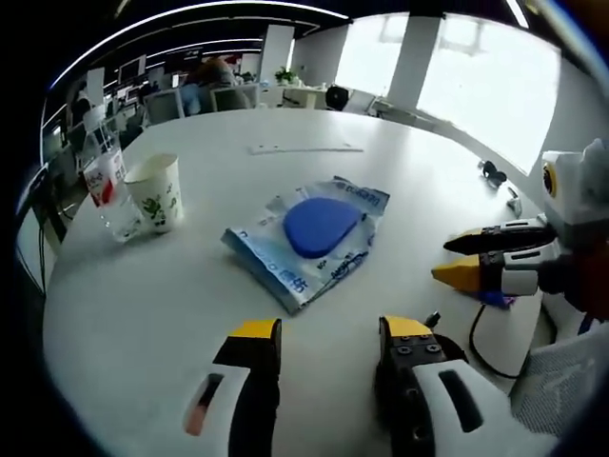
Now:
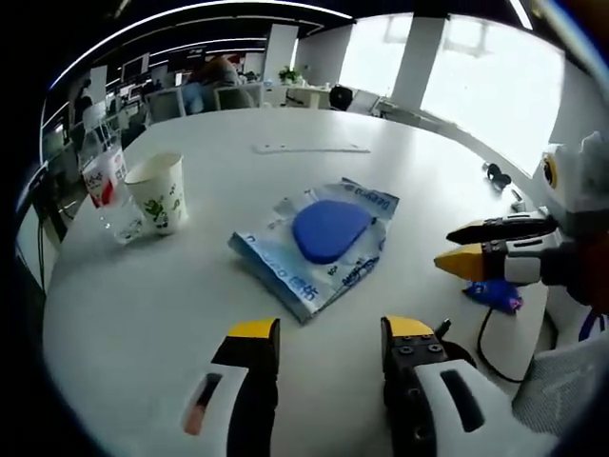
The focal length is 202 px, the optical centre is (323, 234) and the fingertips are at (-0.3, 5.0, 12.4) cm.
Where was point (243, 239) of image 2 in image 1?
[236, 235]
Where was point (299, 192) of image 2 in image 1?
[290, 190]
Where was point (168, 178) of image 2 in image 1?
[165, 178]
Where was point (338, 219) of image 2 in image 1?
[328, 216]
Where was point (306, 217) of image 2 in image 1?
[297, 214]
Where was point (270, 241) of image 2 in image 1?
[261, 237]
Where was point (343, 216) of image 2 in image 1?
[333, 213]
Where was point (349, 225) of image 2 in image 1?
[339, 221]
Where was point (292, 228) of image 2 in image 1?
[283, 224]
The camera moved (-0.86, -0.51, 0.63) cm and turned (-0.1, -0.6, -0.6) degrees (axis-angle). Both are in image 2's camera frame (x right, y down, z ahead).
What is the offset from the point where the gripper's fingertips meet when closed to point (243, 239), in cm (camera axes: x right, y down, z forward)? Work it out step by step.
Same point in image 1: (236, 235)
Lens distortion: small
Without the rotation = (236, 235) rotated by (0.1, 0.6, 0.6) degrees = (238, 234)
Shift in x = 238 - 243 = -5 px, too small to triangulate
Estimated depth ≈ 17.2 cm
Right of the camera ≈ -7.3 cm
Down from the camera ≈ 0.4 cm
Offset = (right, down, depth) - fingertips = (-7.3, 0.4, 17.2) - (-0.3, 5.0, 12.4) = (-7.0, -4.6, 4.8) cm
If I closed now, would that point be between the fingertips? no
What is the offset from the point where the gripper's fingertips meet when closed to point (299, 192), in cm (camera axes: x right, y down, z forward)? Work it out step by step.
Same point in image 1: (290, 190)
Lens distortion: small
Without the rotation = (290, 190) rotated by (0.1, 0.6, 0.6) degrees = (293, 189)
Shift in x = 293 - 299 = -6 px, too small to triangulate
Estimated depth ≈ 29.2 cm
Right of the camera ≈ -3.6 cm
Down from the camera ≈ -6.2 cm
Offset = (right, down, depth) - fingertips = (-3.6, -6.2, 29.2) - (-0.3, 5.0, 12.4) = (-3.3, -11.2, 16.8) cm
If I closed now, would that point be between the fingertips? no
